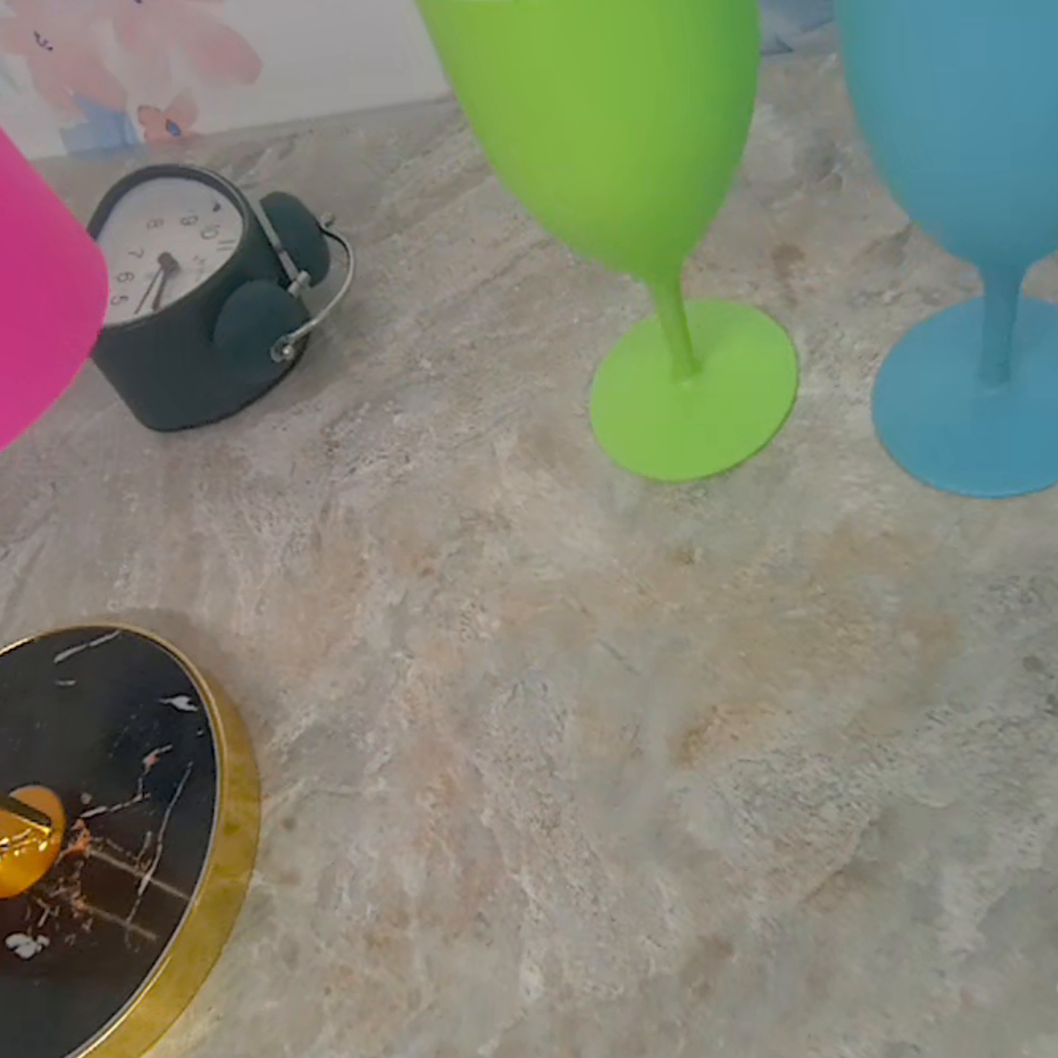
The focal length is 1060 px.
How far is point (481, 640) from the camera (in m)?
0.360
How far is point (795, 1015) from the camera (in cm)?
28.1
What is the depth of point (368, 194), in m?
0.478
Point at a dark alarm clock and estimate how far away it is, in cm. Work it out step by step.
Position in the image: (216, 264)
Opposite edges: (91, 219), (294, 364)
Size in pixels = sqrt((294 - 91)**2 + (364 - 219)**2) = 249 px
Real size ~ 10.1 cm
Depth = focal length * real size / size in pixels = 1060 * 10.1 / 249 = 43.0 cm
